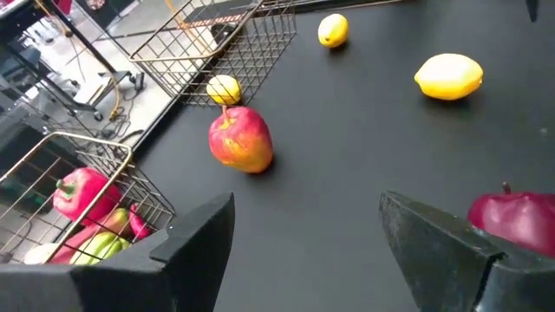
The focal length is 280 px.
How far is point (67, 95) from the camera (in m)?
2.985
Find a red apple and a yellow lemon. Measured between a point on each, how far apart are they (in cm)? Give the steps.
Red apple: at (239, 139), depth: about 33.1 cm
Yellow lemon: at (334, 24), depth: about 48.1 cm
Offset in the image plane: about 25.1 cm
Depth offset = 48.1 - 33.1 = 15.0 cm
Straight-line distance = sqrt(offset in the image plane^2 + depth offset^2) = sqrt(25.1^2 + 15.0^2) = 29.2 cm
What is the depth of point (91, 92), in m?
2.965
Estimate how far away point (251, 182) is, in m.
0.382
